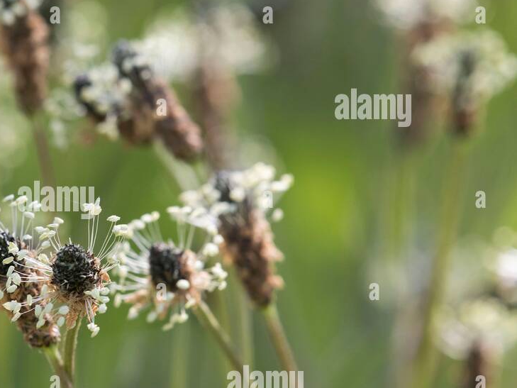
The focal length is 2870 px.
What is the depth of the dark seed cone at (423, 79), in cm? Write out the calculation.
Edges: (429, 23), (416, 148)
Actual span ≈ 2.5 cm
Span in pixels = √((429 - 416)² + (148 - 23)²) = 126 px
Distance = focal length × actual span / span in pixels = 2870 × 2.5 / 126 = 56.9 cm
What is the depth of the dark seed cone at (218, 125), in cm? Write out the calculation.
Edges: (215, 67), (215, 172)
Actual span ≈ 2.1 cm
Span in pixels = 172 - 67 = 105 px
Distance = focal length × actual span / span in pixels = 2870 × 2.1 / 105 = 57.4 cm
